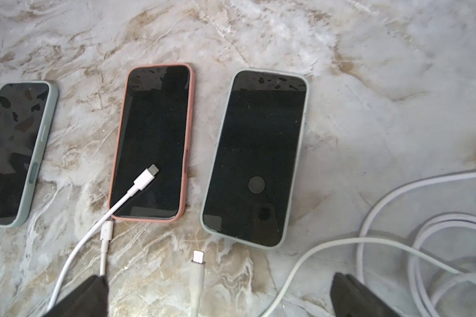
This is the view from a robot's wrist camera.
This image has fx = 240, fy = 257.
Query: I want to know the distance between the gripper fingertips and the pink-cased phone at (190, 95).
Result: Measured at the fingertips, my distance to the pink-cased phone at (190, 95) is 17.6 cm.
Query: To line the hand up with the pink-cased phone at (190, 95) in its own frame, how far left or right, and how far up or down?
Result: The in-plane displacement from the gripper axis to the pink-cased phone at (190, 95) amounts to 3.3 cm to the left and 2.8 cm up.
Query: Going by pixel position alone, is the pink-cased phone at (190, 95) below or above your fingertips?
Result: The pink-cased phone at (190, 95) appears above the fingertips in the image.
